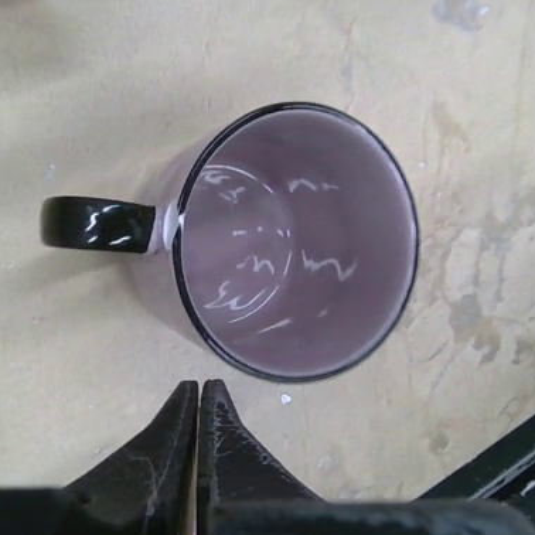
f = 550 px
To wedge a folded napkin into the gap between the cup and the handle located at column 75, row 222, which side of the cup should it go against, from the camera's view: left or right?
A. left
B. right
A
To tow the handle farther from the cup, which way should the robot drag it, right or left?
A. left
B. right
A
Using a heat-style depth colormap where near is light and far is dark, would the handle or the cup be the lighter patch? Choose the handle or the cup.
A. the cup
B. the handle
B
